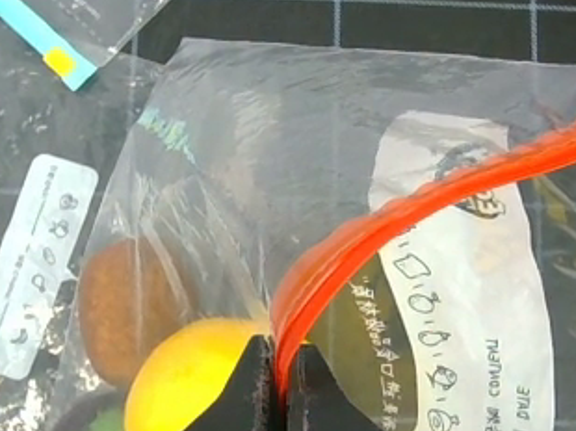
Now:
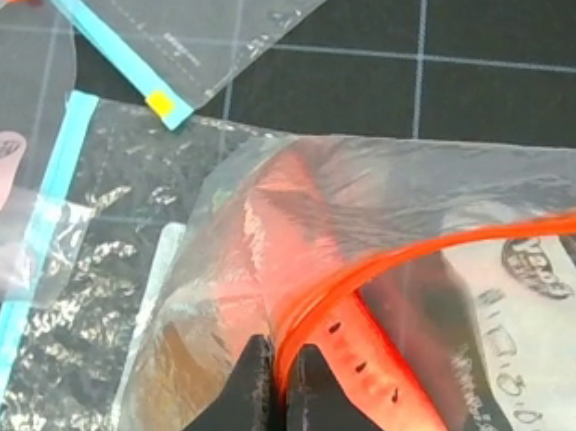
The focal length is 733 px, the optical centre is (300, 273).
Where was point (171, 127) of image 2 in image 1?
[73, 87]
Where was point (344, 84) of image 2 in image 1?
[258, 32]
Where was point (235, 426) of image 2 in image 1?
on the gripper
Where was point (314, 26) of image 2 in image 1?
out of view
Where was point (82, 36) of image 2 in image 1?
out of view
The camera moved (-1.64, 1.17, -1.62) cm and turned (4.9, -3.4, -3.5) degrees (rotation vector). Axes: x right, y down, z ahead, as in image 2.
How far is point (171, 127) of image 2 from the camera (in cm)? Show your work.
In image 1: (73, 87)
Lens distortion: small
With the camera's turn undone = (73, 87) rotated by (-4.9, 3.4, 3.5) degrees = (133, 143)
Shift in x = 133 - 171 = -38 px
Pixels from centre = 133 - 300 = -167 px
Depth = (focal length * move right - pixels from centre * move ahead) / shift = (733 * (-1.64) - (-167) * (-1.62)) / (-38) = (-1202.12 - 270.54) / (-38) = -1472.66 / (-38) = 38.8 cm
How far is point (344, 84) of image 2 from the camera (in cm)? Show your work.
In image 1: (258, 32)
Lens distortion: small
With the camera's turn undone = (258, 32) rotated by (-4.9, 3.4, 3.5) degrees = (315, 99)
Shift in x = 315 - 344 = -29 px
Pixels from centre = 315 - 300 = 15 px
Depth = (focal length * move right - pixels from centre * move ahead) / shift = (733 * (-1.64) - 15 * (-1.62)) / (-29) = (-1202.12 - (-24.3)) / (-29) = -1177.82 / (-29) = 40.6 cm
